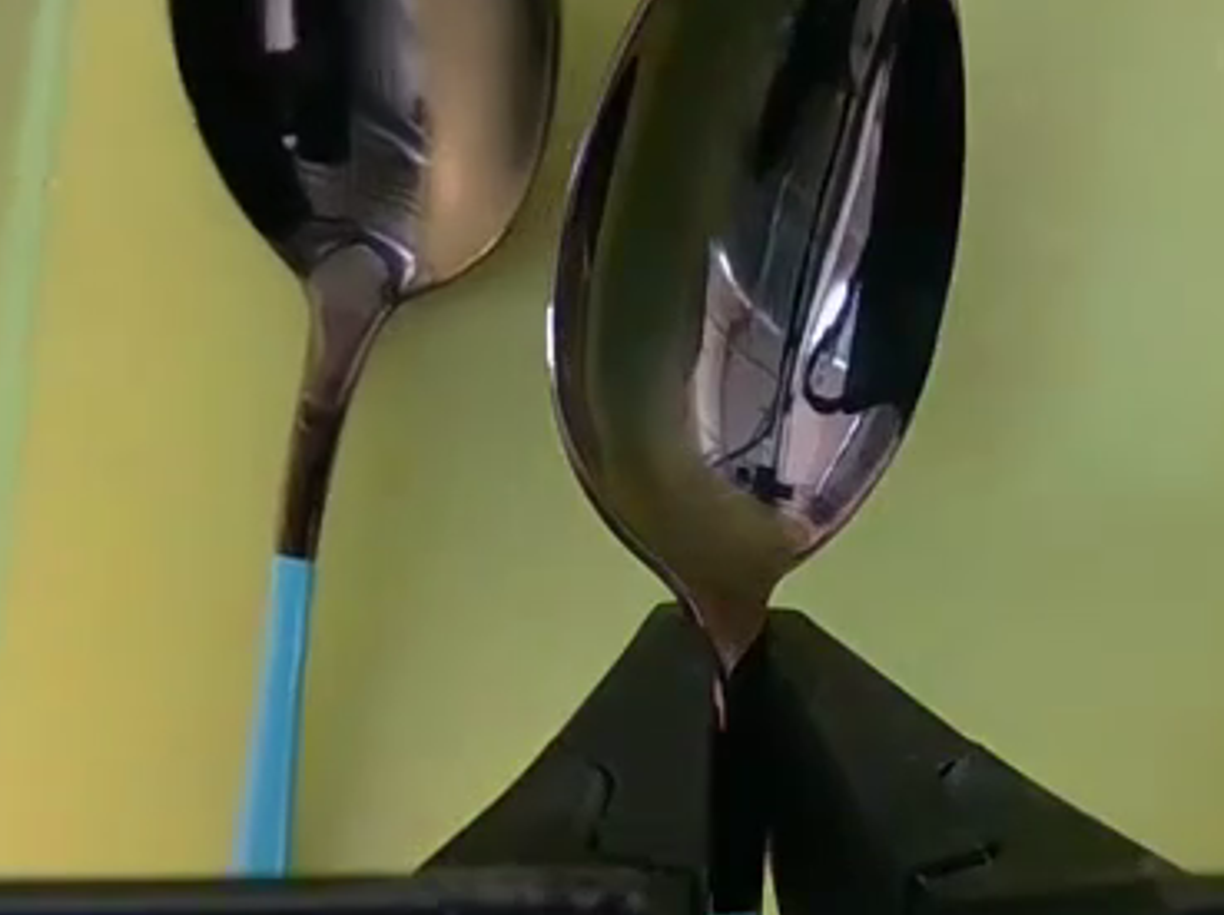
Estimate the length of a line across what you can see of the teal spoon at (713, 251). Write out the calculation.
Real span: about 3.4 cm
Edge pixels: (568, 225), (946, 294)
Span in pixels = sqrt((946 - 568)^2 + (294 - 225)^2) = 384 px
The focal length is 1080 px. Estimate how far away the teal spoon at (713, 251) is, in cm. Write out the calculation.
Distance = focal length * real span / span in pixels = 1080 * 3.4 / 384 = 9.6 cm
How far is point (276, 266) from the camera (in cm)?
12.4
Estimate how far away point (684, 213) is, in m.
0.09
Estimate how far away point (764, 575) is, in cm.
9.6
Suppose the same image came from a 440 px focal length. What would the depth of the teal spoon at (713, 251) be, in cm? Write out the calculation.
Distance = focal length * real span / span in pixels = 440 * 3.4 / 384 = 3.9 cm
